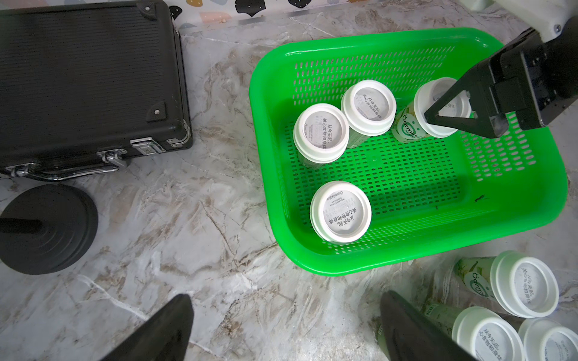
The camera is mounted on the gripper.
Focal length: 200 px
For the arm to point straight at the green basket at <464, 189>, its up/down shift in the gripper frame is 7 centimetres down.
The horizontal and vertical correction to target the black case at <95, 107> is 24 centimetres to the left and 6 centimetres up.
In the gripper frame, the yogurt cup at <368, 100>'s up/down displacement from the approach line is 6 centimetres up.
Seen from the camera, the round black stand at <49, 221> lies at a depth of 26 centimetres.
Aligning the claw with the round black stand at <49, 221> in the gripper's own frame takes 31 centimetres to the left and 7 centimetres down.
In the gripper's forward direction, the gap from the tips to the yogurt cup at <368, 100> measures 22 centimetres.
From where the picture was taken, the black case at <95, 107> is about 26 centimetres away.
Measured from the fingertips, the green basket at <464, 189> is 38 centimetres away.
